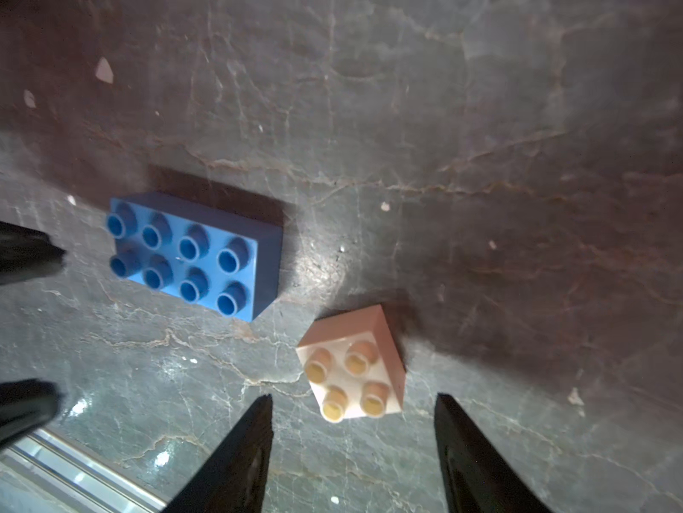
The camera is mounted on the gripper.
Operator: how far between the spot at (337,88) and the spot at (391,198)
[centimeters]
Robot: 3.9
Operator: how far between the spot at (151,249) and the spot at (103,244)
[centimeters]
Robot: 6.3
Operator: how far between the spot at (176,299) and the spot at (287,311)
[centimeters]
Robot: 6.0
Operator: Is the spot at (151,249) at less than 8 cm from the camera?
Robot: Nope.
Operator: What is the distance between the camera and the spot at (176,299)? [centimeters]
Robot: 14.6
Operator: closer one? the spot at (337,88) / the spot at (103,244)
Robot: spot at (337,88)
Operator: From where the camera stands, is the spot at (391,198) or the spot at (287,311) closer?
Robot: spot at (391,198)
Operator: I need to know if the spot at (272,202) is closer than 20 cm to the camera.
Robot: Yep.
